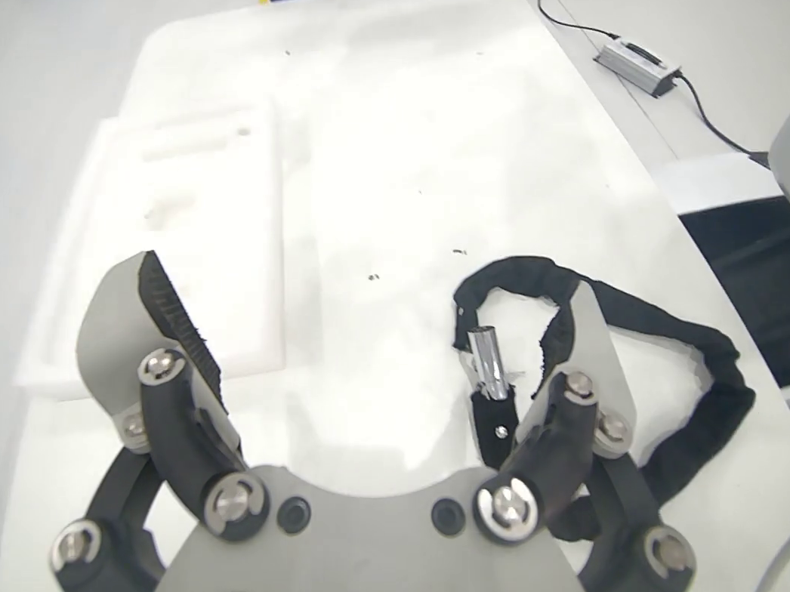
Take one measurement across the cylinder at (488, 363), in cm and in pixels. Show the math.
Real span ≈ 5.0 cm
Edges: (478, 327), (498, 400)
Apparent span = √((498 - 478)² + (400 - 327)²) = 76 px
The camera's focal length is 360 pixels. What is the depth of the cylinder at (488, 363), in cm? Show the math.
Distance from the camera = focal length × real span / apparent span = 360 × 5.0 / 76 = 23.7 cm
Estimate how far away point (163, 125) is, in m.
0.406
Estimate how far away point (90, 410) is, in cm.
27.6
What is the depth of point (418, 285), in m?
0.314
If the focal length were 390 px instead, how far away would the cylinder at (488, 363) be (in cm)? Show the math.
Distance from the camera = focal length × real span / apparent span = 390 × 5.0 / 76 = 25.7 cm
